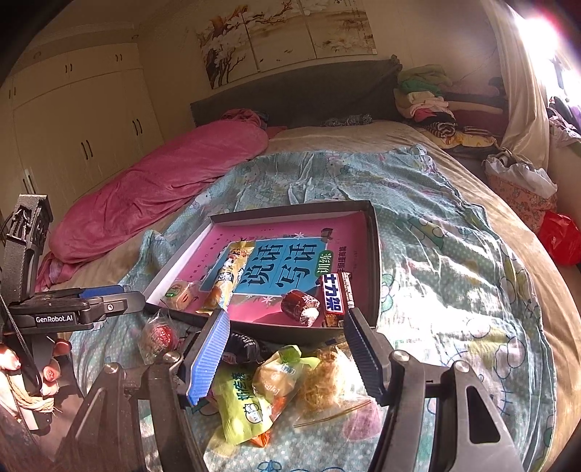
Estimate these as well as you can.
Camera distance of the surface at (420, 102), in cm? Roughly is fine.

109

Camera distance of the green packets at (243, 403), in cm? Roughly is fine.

14

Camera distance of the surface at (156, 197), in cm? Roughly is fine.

63

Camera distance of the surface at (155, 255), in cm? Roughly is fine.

37

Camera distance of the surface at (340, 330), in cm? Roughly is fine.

17

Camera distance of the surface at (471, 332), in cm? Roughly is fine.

15

